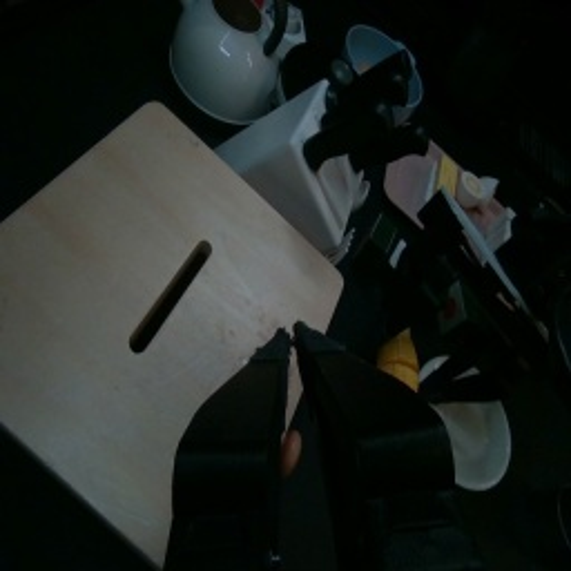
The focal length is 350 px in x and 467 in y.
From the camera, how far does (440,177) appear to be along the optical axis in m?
0.346

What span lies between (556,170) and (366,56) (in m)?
0.291

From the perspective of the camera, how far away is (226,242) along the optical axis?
0.160 meters

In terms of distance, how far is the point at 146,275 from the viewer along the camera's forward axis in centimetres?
14.1

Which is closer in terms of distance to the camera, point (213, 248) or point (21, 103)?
point (213, 248)

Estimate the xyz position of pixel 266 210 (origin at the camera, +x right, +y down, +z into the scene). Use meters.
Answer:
(-0.010, -0.029, 0.175)

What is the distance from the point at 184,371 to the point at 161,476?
2.9 centimetres

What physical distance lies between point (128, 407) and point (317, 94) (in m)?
0.148

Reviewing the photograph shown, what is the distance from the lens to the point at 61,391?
11.7 centimetres

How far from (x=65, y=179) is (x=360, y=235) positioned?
0.751 feet

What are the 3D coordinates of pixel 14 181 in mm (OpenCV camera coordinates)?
(-169, -50, 215)

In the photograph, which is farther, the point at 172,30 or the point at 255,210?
the point at 172,30

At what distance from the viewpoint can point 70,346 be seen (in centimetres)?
12.2

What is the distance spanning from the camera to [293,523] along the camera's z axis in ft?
0.674

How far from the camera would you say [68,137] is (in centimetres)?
23.8

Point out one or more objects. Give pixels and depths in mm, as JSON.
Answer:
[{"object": "wooden board", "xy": [146, 313], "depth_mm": 136}]

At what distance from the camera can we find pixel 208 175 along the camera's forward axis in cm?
16.9

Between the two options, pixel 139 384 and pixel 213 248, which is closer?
pixel 139 384
